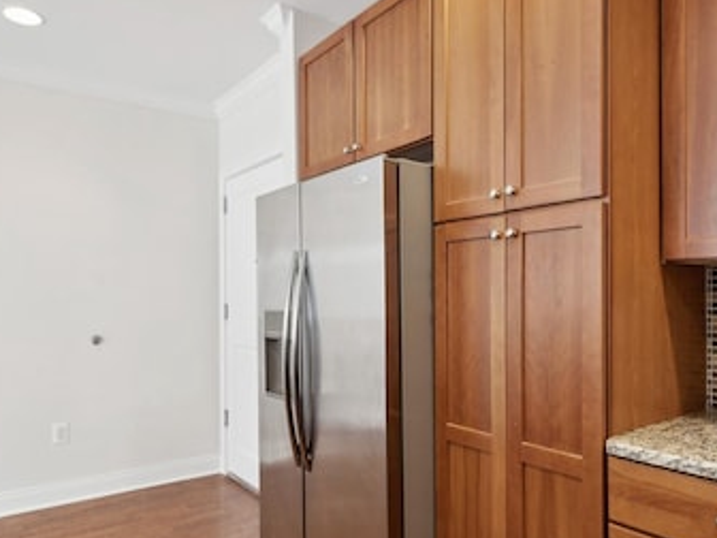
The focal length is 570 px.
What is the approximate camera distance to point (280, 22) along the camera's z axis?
287 cm

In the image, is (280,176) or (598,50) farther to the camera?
(280,176)

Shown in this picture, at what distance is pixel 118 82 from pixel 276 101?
109 cm

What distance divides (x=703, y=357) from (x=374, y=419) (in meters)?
1.07

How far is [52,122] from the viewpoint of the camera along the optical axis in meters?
3.54

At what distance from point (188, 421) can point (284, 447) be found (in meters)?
1.91

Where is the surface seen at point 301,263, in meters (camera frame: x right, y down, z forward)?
(-0.22, -0.01, 2.19)

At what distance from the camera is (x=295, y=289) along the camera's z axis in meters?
2.20

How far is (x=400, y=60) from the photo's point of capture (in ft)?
7.13

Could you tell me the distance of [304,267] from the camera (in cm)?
218

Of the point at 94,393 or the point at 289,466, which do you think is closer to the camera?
the point at 289,466

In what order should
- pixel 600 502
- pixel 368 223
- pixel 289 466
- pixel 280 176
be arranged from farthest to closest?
1. pixel 280 176
2. pixel 289 466
3. pixel 368 223
4. pixel 600 502

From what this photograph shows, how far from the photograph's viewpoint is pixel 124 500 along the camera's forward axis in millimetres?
3477

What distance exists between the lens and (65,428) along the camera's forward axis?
3474 millimetres

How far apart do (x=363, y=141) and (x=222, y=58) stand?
4.97 feet

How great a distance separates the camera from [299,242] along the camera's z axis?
87.7 inches

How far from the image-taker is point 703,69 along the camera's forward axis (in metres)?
1.60

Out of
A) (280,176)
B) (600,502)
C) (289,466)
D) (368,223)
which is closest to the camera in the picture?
(600,502)

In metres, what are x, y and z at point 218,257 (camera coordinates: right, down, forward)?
(-1.03, -0.07, 4.13)

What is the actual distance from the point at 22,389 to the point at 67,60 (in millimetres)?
1976

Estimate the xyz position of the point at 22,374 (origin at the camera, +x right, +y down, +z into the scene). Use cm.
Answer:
(-204, 64, 336)

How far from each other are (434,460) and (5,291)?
2795 millimetres

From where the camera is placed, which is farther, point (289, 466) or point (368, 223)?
point (289, 466)
